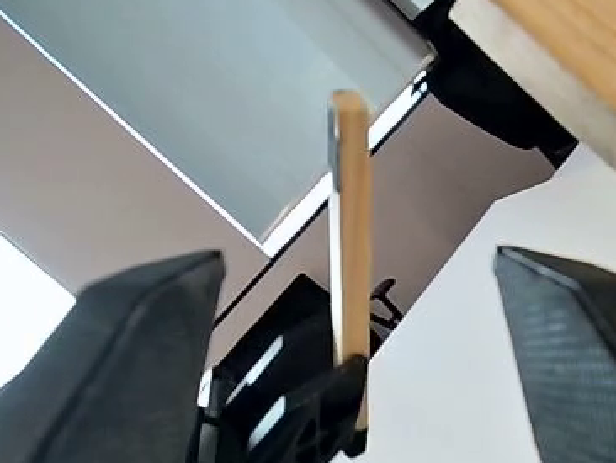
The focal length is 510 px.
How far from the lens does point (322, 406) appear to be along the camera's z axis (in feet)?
0.58

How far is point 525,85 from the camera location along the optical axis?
152 millimetres

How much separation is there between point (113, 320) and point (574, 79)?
0.13 meters

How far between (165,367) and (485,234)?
2.510 feet

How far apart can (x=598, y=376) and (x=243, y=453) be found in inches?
6.36

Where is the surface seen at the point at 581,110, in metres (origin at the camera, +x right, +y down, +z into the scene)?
(0.078, -0.034, 0.141)

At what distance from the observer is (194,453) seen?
20.1cm

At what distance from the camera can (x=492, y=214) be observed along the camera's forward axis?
2.726 ft

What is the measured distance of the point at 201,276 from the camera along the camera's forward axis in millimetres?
92

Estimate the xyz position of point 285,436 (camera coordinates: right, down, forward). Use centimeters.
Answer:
(-0.8, 7.2, 17.8)

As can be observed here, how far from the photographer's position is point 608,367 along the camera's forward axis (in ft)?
0.20

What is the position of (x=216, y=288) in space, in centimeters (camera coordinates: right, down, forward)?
(-1.8, 1.1, 9.9)

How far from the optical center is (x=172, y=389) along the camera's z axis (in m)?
0.08

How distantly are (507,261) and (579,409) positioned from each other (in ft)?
0.10

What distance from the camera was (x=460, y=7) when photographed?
0.15m

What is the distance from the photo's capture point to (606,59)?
0.14 metres
